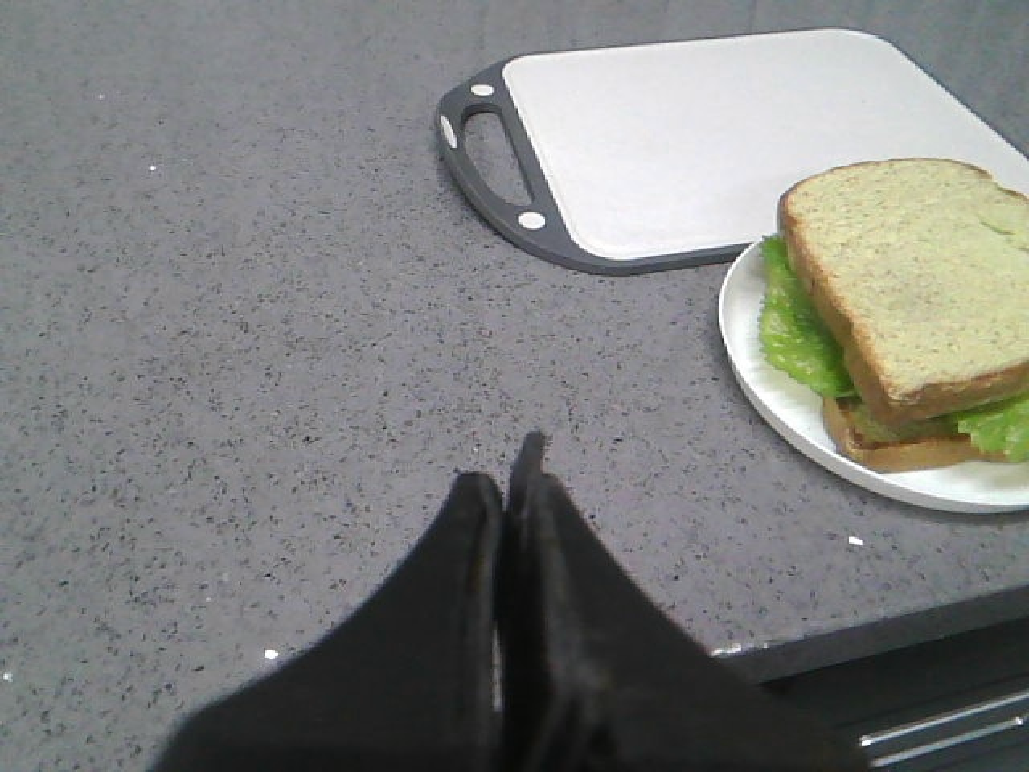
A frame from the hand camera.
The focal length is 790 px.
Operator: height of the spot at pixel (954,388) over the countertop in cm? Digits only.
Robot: 5.7
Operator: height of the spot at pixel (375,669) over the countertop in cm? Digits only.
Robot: 21.1
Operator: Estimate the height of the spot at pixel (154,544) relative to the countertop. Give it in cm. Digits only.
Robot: 0.0
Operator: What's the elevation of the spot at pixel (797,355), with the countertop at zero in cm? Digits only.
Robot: 2.3
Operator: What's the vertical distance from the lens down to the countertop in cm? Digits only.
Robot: 27.9
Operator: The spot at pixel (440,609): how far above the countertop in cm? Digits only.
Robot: 20.3
